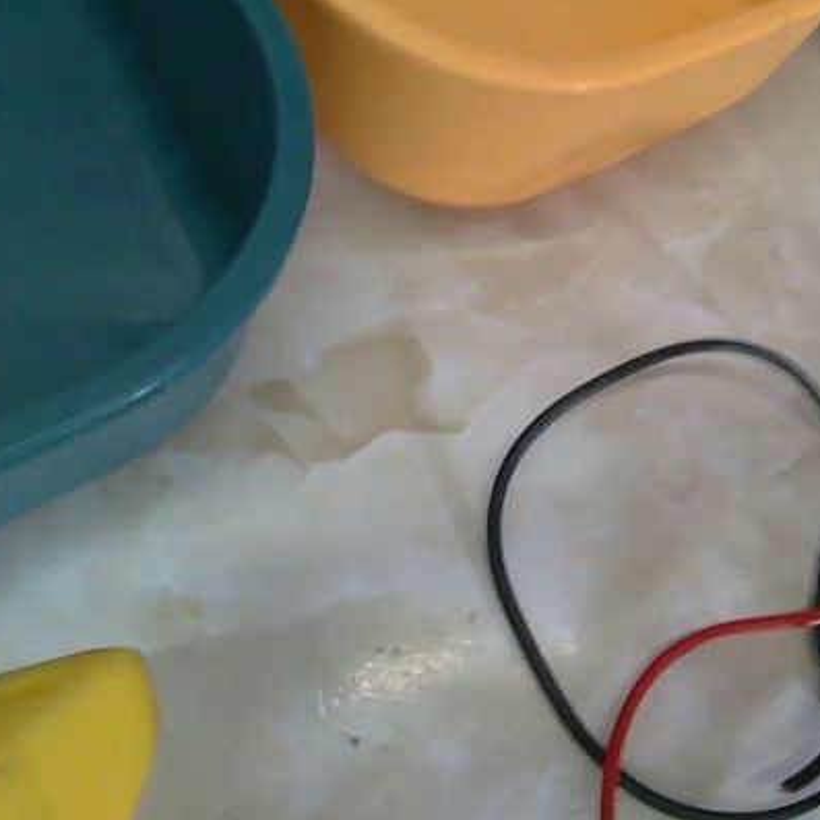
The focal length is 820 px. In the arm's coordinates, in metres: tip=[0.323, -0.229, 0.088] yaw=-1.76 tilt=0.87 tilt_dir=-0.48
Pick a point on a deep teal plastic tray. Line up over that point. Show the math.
Deep teal plastic tray: at (93, 112)
Where the gripper would land: (407, 701)
Offset right in the picture: about -0.077 m
Offset up in the picture: about 0.119 m
Picture right, in the arm's axes = (cos(yaw), sin(yaw)) = (cos(-1.76), sin(-1.76)) = (-0.188, -0.982)
Picture up, in the arm's axes = (-sin(yaw), cos(yaw)) = (0.982, -0.188)
Move = offset right * picture right + offset up * picture up = -0.077 * (-0.188, -0.982) + 0.119 * (0.982, -0.188) = (0.131, 0.053) m
Target = tip + move = (0.323, -0.229) + (0.131, 0.053) = (0.454, -0.176) m
Length of the move = sqrt(0.131^2 + 0.053^2) = 0.141 m
Lined up before moving (within 0.02 m)? 0.141 >= 0.02, so no
